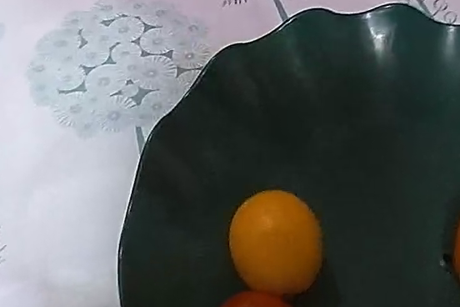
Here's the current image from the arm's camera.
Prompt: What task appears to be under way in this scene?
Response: Possibly picking or placing round items

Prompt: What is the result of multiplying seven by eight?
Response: Fifty-six

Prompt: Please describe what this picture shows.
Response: The picture shows a dark green dish with a wavy rim holding a few round yellow and orange items, resting on a pale surface with a floral pattern.

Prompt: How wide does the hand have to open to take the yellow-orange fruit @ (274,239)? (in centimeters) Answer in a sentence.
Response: The breadth of the yellow-orange fruit @ (274,239) is about 3.1 centimetres.

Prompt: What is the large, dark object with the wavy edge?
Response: A bowl or plate

